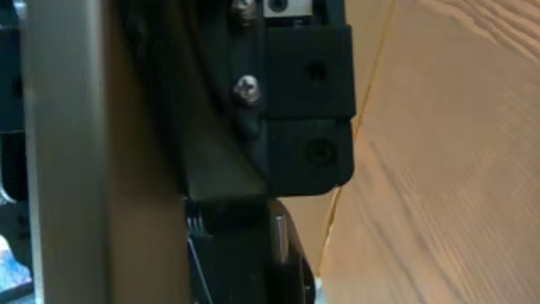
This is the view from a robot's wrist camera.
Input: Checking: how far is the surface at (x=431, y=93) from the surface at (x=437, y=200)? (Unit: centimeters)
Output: Roughly 11.9 cm
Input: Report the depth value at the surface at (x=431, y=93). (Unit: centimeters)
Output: Roughly 55.6 cm
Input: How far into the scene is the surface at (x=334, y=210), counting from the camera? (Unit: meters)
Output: Roughly 0.859 m
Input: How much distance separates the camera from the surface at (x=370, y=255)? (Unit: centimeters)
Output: Roughly 66.1 cm
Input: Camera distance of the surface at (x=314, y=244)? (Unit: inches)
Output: Roughly 35.1 in
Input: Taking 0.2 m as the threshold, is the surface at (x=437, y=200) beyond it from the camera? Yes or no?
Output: Yes
